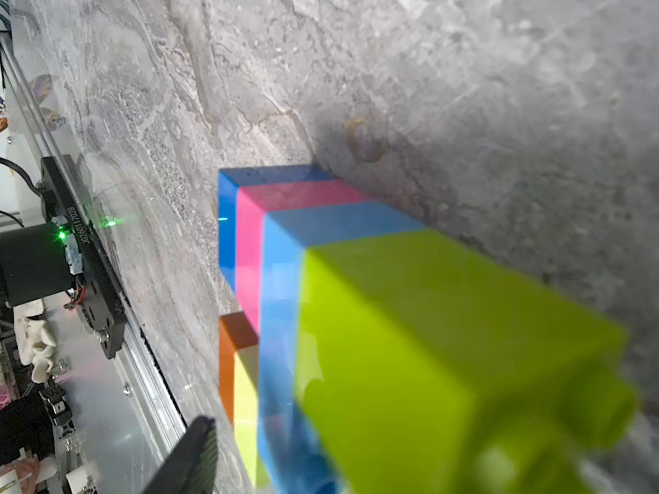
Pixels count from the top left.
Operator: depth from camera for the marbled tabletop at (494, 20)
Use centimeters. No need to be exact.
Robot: 8 cm
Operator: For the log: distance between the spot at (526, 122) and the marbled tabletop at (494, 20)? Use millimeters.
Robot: 21 mm
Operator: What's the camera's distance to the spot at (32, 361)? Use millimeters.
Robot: 640 mm
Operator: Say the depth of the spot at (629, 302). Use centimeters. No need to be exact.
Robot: 8 cm
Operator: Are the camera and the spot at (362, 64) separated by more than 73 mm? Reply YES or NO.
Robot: YES
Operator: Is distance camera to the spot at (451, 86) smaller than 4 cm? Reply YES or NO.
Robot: NO
